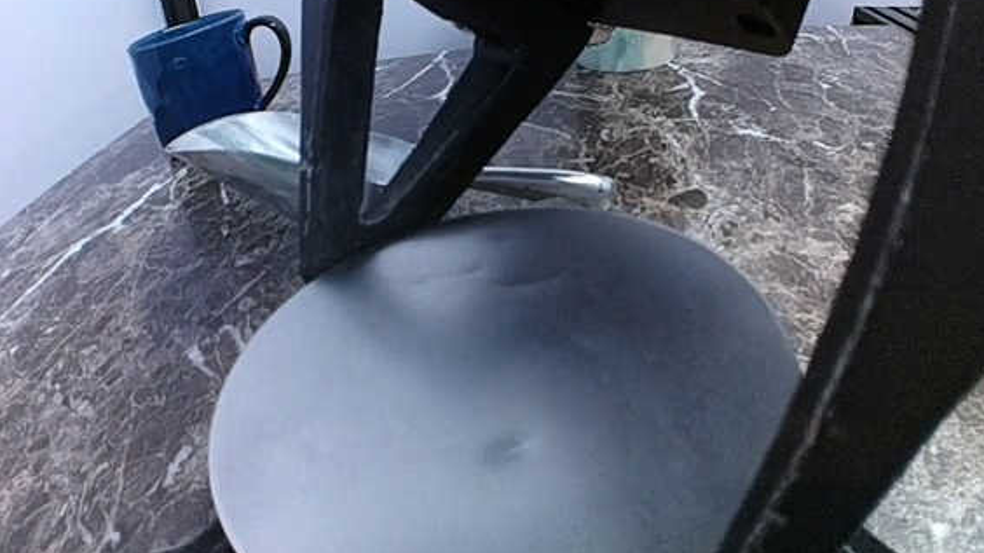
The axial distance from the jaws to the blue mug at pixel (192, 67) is 292 mm.
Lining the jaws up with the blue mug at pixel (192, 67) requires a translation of 217 mm left and 25 mm up.
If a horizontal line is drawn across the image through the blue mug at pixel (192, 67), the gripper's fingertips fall below it.
